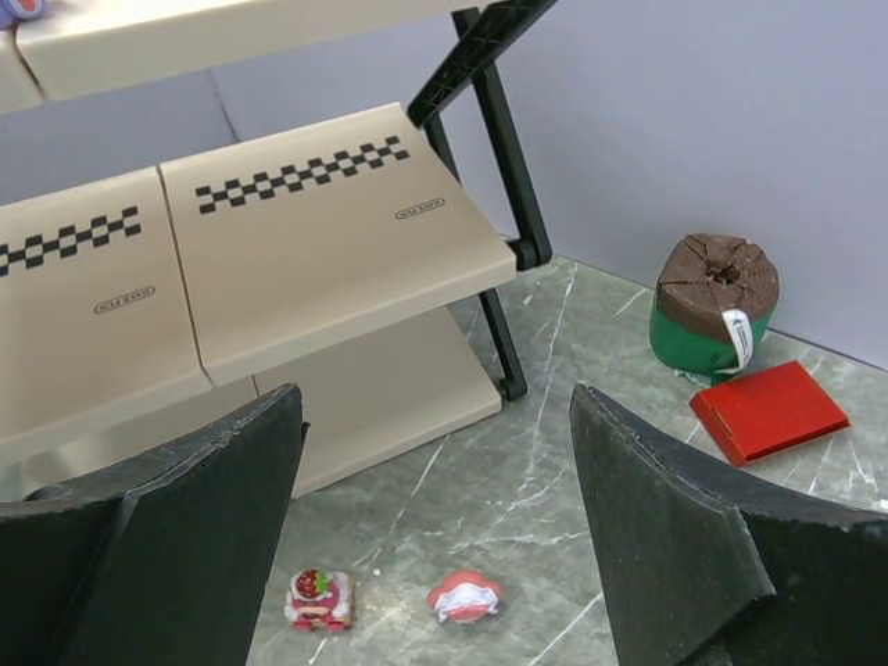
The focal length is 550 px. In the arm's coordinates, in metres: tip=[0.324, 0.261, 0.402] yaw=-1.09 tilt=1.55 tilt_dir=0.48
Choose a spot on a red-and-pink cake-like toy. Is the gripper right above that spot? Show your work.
Red-and-pink cake-like toy: at (321, 598)
Where the gripper would land: (463, 645)
Offset right in the image ≈ -0.112 m
Offset up in the image ≈ 0.023 m
Image right, in the arm's axes = (cos(yaw), sin(yaw)) = (cos(-1.09), sin(-1.09)) = (0.462, -0.887)
Image up, in the arm's axes = (-sin(yaw), cos(yaw)) = (0.887, 0.462)
Move = offset right * image right + offset up * image up = -0.112 * (0.462, -0.887) + 0.023 * (0.887, 0.462) = (-0.031, 0.110) m
Target = tip + move = (0.324, 0.261) + (-0.031, 0.110) = (0.293, 0.371) m
Distance to move = sqrt((-0.031)^2 + 0.110^2) = 0.114 m
Lined up (within 0.02 m)? 0.114 >= 0.02, so no
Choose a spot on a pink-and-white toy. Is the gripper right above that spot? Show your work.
Pink-and-white toy: at (465, 598)
Where the gripper would land: (463, 645)
Offset right in the image ≈ 0.002 m
Offset up in the image ≈ 0.024 m
Image right, in the arm's axes = (cos(yaw), sin(yaw)) = (cos(-1.09), sin(-1.09)) = (0.462, -0.887)
Image up, in the arm's axes = (-sin(yaw), cos(yaw)) = (0.887, 0.462)
Move = offset right * image right + offset up * image up = 0.002 * (0.462, -0.887) + 0.024 * (0.887, 0.462) = (0.022, 0.009) m
Target = tip + move = (0.324, 0.261) + (0.022, 0.009) = (0.346, 0.270) m
Distance to move = sqrt(0.022^2 + 0.009^2) = 0.024 m
Lined up (within 0.02 m)? 0.024 >= 0.02, so no
